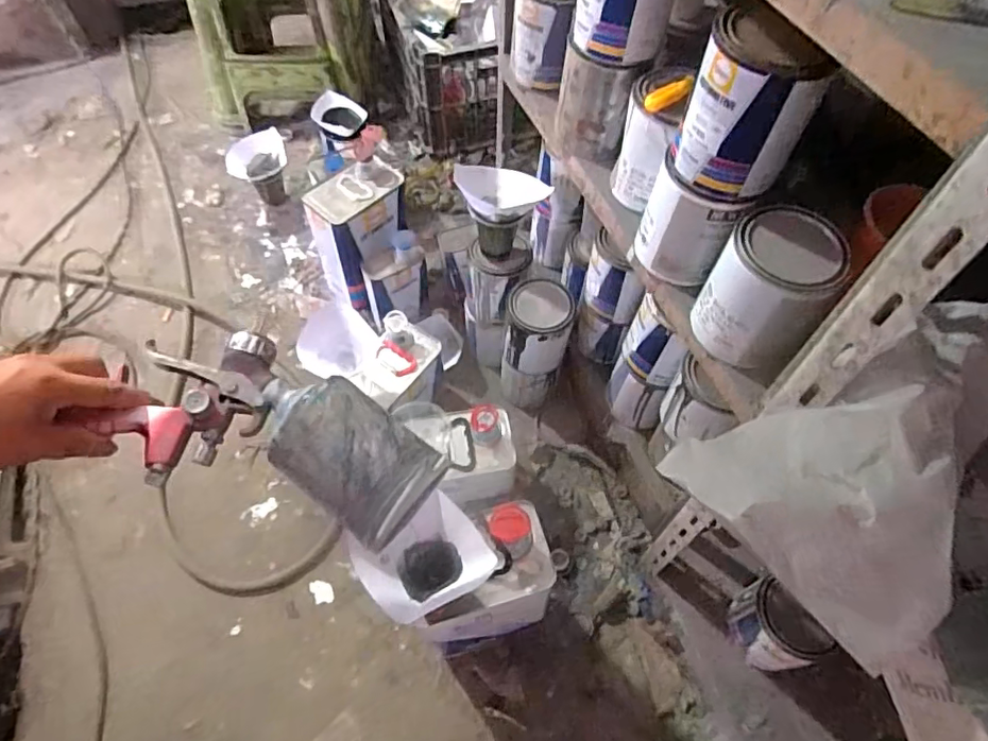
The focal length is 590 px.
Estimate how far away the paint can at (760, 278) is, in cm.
59.7
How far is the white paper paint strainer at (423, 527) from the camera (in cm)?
58.1
